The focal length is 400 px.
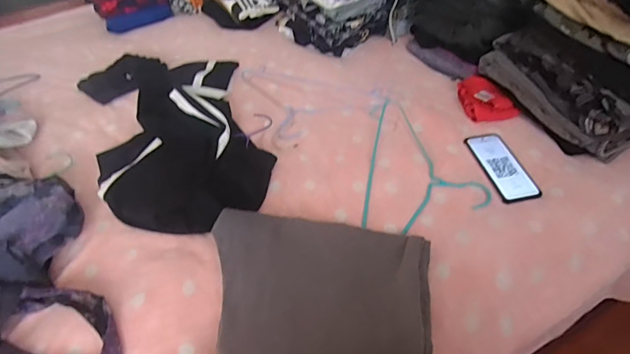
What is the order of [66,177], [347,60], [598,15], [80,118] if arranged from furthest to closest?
1. [347,60]
2. [80,118]
3. [66,177]
4. [598,15]

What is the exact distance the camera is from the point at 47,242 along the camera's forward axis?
2.128ft

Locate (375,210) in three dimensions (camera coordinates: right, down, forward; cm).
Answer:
(10.8, 6.0, 70.8)

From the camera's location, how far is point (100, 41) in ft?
4.032

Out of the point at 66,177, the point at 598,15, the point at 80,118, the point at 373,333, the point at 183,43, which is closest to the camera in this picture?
the point at 373,333

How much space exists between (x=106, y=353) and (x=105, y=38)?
1.047m

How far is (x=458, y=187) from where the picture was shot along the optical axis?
72.5 centimetres

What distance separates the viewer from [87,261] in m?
0.668

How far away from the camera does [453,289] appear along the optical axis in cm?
61.7

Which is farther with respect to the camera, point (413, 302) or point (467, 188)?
point (467, 188)

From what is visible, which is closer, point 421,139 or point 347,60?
point 421,139

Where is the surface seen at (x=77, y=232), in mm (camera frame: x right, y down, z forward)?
(-415, 97, 694)

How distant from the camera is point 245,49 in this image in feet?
3.674

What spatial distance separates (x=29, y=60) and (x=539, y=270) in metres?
1.427

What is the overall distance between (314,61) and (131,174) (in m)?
0.545

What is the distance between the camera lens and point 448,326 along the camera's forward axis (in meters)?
0.600

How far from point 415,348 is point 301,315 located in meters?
0.154

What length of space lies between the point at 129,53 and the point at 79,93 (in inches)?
7.30

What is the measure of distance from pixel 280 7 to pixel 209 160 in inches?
26.06

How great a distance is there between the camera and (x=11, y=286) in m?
0.607

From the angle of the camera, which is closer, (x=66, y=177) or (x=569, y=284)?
(x=569, y=284)

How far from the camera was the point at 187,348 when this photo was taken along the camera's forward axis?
0.564 metres

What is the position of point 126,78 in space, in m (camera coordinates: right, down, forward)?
(-0.492, -0.257, 1.037)
